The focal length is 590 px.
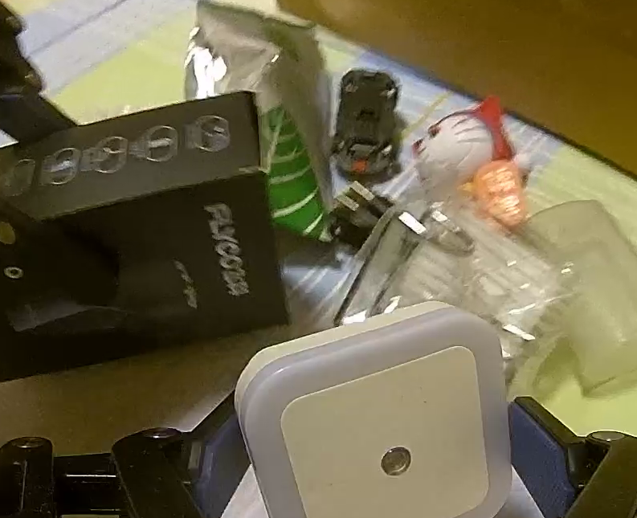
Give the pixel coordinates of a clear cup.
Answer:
(610, 302)

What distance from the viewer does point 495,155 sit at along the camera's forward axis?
254mm

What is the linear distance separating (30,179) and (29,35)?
12.97 inches

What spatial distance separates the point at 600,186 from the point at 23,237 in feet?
0.881

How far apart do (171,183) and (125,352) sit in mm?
91

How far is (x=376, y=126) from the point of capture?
0.301 m

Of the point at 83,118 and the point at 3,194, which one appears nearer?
the point at 3,194

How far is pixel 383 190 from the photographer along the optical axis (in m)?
0.296

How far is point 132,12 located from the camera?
0.433 metres

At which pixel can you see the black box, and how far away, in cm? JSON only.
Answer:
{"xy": [160, 222], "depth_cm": 18.0}

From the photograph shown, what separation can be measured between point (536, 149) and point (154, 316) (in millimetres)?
217

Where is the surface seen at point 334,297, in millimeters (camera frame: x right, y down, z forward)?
(7, 16, 257)

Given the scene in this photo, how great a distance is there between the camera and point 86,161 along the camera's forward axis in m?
0.180

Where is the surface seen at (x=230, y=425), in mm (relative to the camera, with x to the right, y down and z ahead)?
(-18, 33, 116)

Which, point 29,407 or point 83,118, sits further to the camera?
point 83,118

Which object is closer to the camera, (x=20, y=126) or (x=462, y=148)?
(x=20, y=126)

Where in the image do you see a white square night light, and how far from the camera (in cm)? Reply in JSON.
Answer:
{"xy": [385, 454], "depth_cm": 12.0}

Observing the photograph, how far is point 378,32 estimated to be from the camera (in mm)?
356

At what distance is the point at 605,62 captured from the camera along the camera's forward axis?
0.849 ft

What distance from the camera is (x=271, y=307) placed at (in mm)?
226
